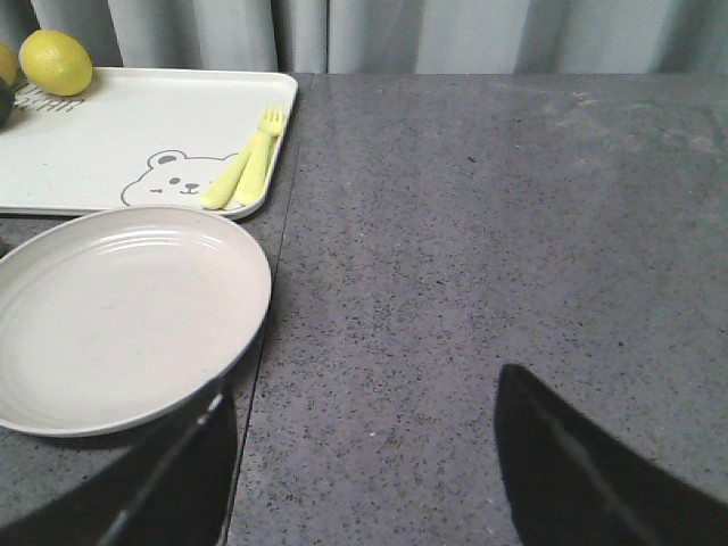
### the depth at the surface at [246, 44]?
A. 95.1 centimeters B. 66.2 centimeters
B.

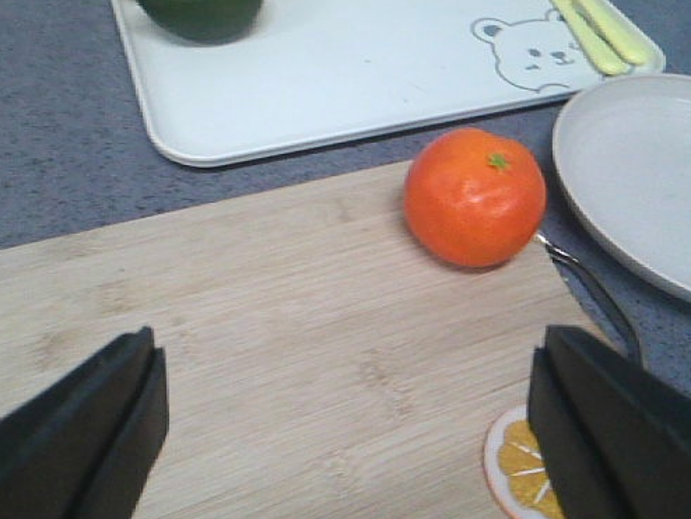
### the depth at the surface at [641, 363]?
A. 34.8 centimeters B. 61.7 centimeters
A.

